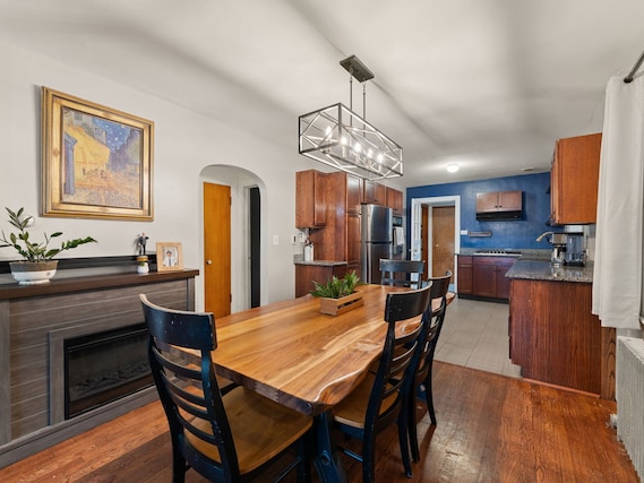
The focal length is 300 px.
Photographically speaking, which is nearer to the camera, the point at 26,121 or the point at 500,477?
the point at 500,477

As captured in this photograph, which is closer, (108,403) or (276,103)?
(108,403)

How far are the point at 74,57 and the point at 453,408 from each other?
357 cm

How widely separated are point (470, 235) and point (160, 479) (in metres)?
6.45

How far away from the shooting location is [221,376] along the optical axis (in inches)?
43.8

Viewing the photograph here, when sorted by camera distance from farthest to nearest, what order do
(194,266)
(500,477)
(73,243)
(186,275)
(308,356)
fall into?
(194,266) → (186,275) → (73,243) → (500,477) → (308,356)

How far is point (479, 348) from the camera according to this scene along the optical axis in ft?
10.7

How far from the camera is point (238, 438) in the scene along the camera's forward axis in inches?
44.7

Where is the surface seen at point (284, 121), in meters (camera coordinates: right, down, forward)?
(-0.39, -1.26, 3.15)

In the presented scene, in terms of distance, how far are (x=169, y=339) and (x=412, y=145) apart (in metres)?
3.75

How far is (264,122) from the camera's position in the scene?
3.18 meters

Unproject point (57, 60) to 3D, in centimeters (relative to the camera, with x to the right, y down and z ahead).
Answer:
(-181, -124, 206)

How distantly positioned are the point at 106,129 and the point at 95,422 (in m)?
2.07

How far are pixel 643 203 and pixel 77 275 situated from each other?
3814 mm

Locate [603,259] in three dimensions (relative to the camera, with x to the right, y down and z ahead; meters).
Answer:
(1.87, 0.12, 1.98)

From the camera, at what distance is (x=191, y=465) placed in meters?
1.12

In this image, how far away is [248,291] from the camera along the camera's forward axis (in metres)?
4.63

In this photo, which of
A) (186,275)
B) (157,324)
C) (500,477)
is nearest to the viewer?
(157,324)

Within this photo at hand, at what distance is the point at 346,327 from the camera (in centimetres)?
158

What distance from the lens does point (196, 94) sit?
101 inches

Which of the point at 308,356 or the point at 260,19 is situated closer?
the point at 308,356

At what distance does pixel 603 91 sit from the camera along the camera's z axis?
8.06ft

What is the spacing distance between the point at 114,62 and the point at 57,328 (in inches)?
71.1
